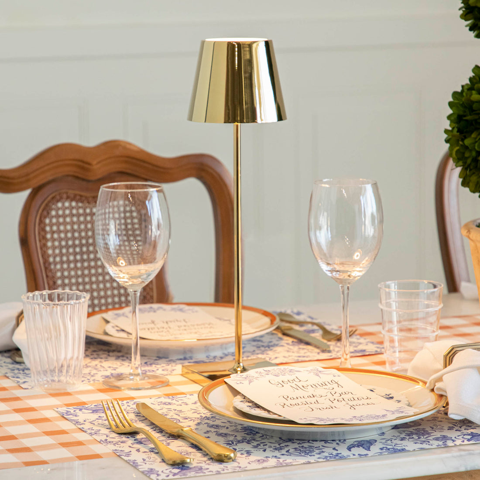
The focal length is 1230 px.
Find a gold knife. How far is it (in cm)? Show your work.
Location: (187, 433)
Endpoints: (137, 406), (234, 459)
Size in the image = sqrt((234 - 137)^2 + (459 - 406)^2) = 111 px
Actual size ≈ 10.6 cm
Distance = focal length * actual size / size in the image = 1230 * 10.6 / 111 = 117.5 cm
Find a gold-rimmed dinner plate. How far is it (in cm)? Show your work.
Location: (290, 429)
Endpoints: (207, 409), (444, 400)
Size in the image = sqrt((444 - 207)^2 + (409 - 400)^2) = 237 px
Actual size ≈ 23.4 cm
Distance = focal length * actual size / size in the image = 1230 * 23.4 / 237 = 121.4 cm
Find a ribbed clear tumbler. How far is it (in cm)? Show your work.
Location: (56, 337)
Endpoints: (54, 289), (57, 390)
Size in the image = sqrt((57 - 54)^2 + (390 - 289)^2) = 101 px
Actual size ≈ 11.3 cm
Distance = focal length * actual size / size in the image = 1230 * 11.3 / 101 = 137.6 cm
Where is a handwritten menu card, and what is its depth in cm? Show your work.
Location: (314, 396)
Endpoints: (225, 379), (413, 412)
Size in the image = sqrt((413 - 225)^2 + (412 - 379)^2) = 191 px
Actual size ≈ 19.3 cm
Distance = focal length * actual size / size in the image = 1230 * 19.3 / 191 = 124.3 cm
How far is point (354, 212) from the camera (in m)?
1.340
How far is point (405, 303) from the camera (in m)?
1.453
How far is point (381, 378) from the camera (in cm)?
131.7
